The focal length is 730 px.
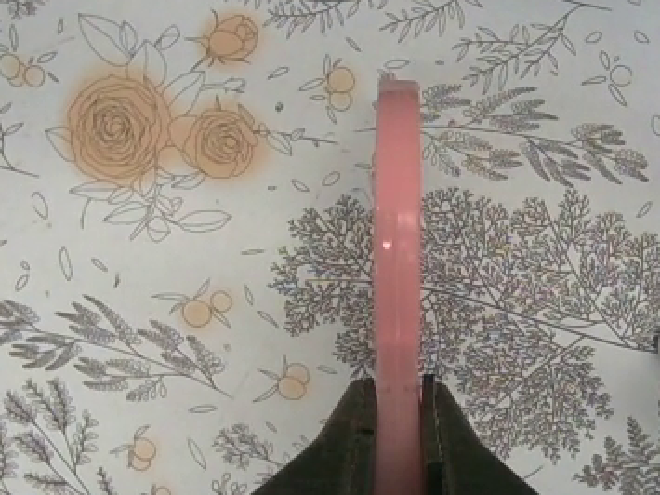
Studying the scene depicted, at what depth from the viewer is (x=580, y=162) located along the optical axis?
0.274 meters

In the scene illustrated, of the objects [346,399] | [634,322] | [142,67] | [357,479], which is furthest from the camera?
[142,67]

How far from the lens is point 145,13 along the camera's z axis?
0.966 feet

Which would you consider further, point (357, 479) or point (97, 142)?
point (97, 142)

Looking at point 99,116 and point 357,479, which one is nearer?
point 357,479

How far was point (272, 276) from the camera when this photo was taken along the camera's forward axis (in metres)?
0.291

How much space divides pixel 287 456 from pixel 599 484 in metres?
0.126

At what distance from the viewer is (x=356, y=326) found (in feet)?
0.941

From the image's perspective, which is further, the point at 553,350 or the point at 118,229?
the point at 118,229

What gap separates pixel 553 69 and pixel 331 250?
0.357 ft

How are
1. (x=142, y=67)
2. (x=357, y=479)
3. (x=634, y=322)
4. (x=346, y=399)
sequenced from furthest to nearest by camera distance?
(x=142, y=67)
(x=634, y=322)
(x=346, y=399)
(x=357, y=479)

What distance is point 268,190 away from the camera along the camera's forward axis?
0.290 meters

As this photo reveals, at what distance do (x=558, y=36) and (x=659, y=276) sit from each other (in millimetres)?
99

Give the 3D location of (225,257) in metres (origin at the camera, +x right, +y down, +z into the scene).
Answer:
(-0.040, 0.004, 0.293)

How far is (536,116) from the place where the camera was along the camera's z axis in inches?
10.87

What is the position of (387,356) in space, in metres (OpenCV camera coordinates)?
(0.011, 0.021, 0.139)

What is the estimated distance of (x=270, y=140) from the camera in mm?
289

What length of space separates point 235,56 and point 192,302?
96 millimetres

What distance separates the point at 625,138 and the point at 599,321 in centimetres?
7.1

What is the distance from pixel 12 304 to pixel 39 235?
0.099 ft

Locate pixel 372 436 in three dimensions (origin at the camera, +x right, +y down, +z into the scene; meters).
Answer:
(0.006, 0.028, 0.108)

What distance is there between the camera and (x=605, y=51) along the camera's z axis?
10.72 inches

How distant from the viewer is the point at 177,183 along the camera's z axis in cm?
29.4
